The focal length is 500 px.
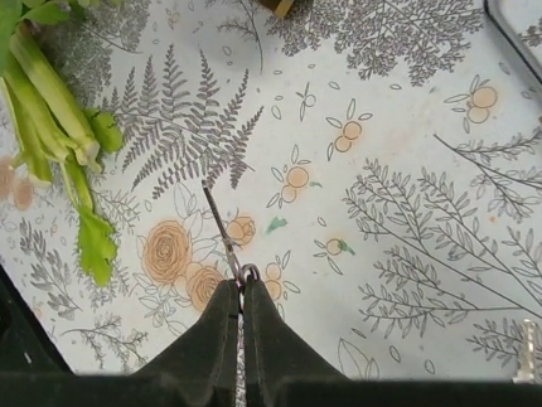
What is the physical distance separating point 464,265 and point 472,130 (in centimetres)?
5.9

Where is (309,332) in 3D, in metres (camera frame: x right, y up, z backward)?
(0.019, -0.063, -0.242)

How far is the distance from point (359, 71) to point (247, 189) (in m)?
0.086

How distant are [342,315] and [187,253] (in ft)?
0.345

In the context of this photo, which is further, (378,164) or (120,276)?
(120,276)

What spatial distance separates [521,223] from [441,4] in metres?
0.109

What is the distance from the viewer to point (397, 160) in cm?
23.5

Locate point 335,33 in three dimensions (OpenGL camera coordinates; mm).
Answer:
(34, 89, -267)

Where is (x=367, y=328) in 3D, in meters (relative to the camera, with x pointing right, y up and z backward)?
(0.044, -0.057, -0.227)

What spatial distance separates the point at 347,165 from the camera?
0.248 metres

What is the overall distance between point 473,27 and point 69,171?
0.892 ft

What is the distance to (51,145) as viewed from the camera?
339 mm

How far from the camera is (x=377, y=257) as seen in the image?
23.1 cm

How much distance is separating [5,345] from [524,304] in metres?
0.374

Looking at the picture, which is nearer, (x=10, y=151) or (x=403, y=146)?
(x=403, y=146)

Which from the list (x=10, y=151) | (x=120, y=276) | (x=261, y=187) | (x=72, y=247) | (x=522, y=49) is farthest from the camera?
(x=10, y=151)

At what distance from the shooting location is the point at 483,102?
21.9 centimetres

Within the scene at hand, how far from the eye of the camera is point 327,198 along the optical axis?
251 mm

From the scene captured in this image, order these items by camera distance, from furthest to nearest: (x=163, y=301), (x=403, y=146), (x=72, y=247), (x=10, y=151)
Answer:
(x=10, y=151), (x=72, y=247), (x=163, y=301), (x=403, y=146)

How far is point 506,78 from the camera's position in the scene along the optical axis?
0.710ft

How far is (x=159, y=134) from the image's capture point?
12.81 inches

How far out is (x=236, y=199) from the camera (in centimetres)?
28.1

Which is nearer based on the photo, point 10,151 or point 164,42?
point 164,42
